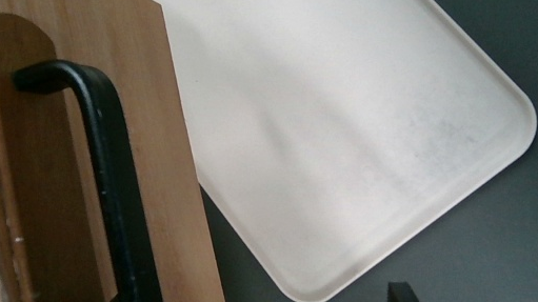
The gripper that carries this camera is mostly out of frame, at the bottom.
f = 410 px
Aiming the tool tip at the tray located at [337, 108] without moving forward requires 52 millimetres to the right and 63 millimetres up.
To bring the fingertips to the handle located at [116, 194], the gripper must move 42 millimetres to the left, 44 millimetres up and 28 millimetres back.
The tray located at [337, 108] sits 366 millimetres from the camera.
